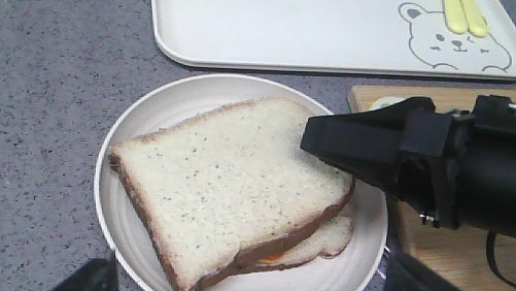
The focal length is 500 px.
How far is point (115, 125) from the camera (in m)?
0.337
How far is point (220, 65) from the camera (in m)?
0.418
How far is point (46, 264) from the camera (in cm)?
30.5
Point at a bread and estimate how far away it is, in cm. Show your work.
Location: (222, 187)
Edge pixels: (202, 114), (272, 253)
Apparent size = √((272 - 202)² + (253 - 114)²) = 156 px
True size ≈ 10.2 cm
Depth = focal length × true size / apparent size = 500 × 10.2 / 156 = 32.7 cm
